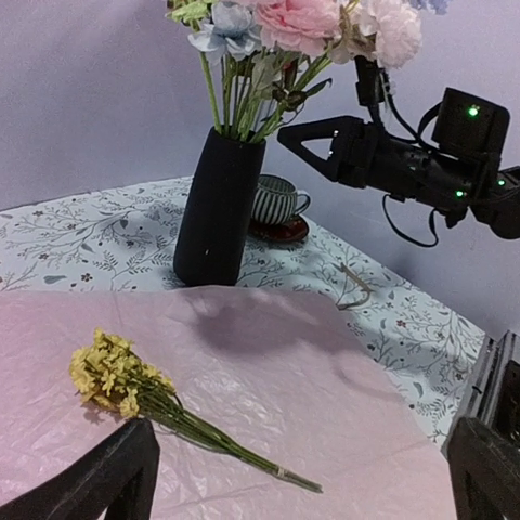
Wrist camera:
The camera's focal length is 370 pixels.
Does the width of the black vase exceed 0.2 metres?
=> Nope
Out of the cup and the black vase, which is closer in? Reply in plain English.
=> Of the black vase and the cup, the one nearer the lens is the black vase.
how far away is the cup at x=275, y=206 from the red saucer at x=291, y=232
Round it. Reply in plain English.
=> distance from the red saucer at x=291, y=232 to the cup at x=275, y=206 is roughly 0.06 metres
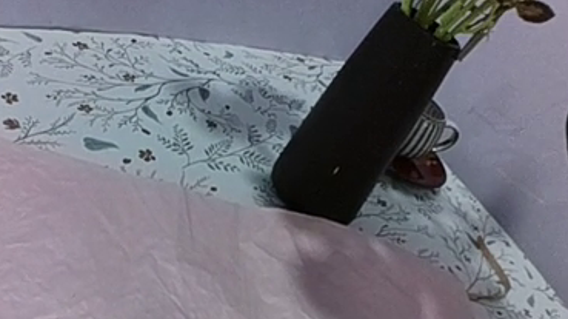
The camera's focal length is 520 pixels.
Does the width of the vase at x=327, y=171 exceed 0.04 metres?
=> Yep
